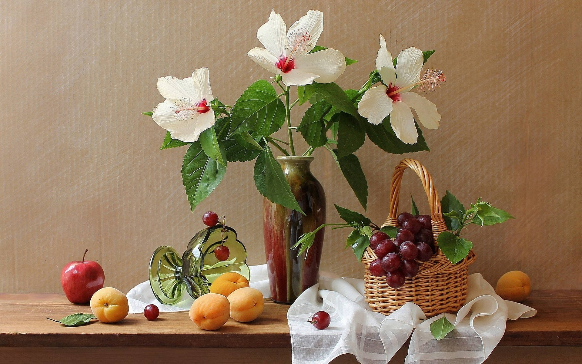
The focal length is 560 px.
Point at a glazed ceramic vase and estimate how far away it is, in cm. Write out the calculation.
Pixel: (290, 232)
Edges: (287, 303), (302, 157)
Span in the image = √((302 - 287)² + (303 - 157)²) = 147 px
Real span ≈ 22.0 cm
Depth = focal length · real span / span in the image = 560 · 22.0 / 147 = 83.8 cm
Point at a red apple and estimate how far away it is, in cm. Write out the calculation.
Pixel: (81, 280)
Edges: (68, 298), (95, 261)
Span in the image = √((95 - 68)² + (298 - 261)²) = 46 px
Real span ≈ 7.2 cm
Depth = focal length · real span / span in the image = 560 · 7.2 / 46 = 87.7 cm
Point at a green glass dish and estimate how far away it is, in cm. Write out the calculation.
Pixel: (196, 265)
Edges: (149, 284), (241, 243)
Span in the image = √((241 - 149)² + (284 - 243)²) = 101 px
Real span ≈ 15.5 cm
Depth = focal length · real span / span in the image = 560 · 15.5 / 101 = 85.9 cm
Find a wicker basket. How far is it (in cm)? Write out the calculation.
Pixel: (432, 273)
Edges: (412, 159), (428, 316)
Span in the image = √((428 - 412)² + (316 - 159)²) = 158 px
Real span ≈ 21.5 cm
Depth = focal length · real span / span in the image = 560 · 21.5 / 158 = 76.2 cm
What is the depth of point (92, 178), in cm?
97.0
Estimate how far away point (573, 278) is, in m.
0.957
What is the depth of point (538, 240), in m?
0.956
